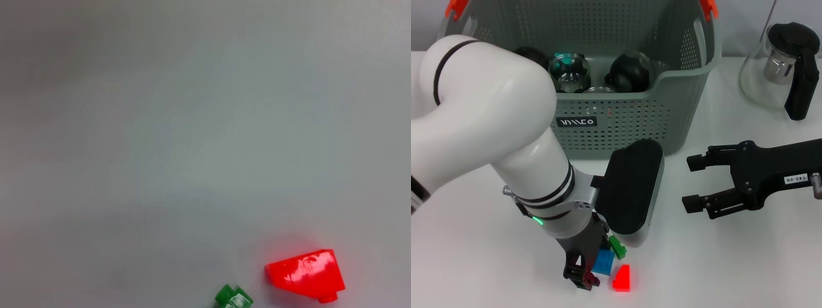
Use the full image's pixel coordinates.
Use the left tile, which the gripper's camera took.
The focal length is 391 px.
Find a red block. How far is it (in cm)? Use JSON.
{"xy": [304, 274], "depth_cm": 18.3}
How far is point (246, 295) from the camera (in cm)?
18.6
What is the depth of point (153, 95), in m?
0.220
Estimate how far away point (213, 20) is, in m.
0.229
